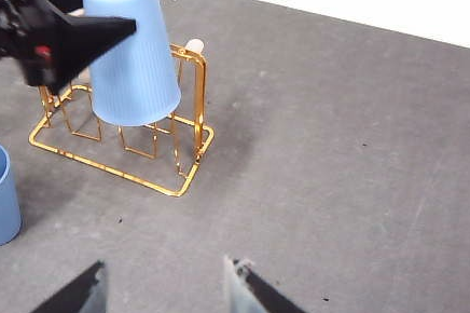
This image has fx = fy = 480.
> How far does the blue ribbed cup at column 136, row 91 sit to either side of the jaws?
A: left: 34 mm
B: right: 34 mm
A
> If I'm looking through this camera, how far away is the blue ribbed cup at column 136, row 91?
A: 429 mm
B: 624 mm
A
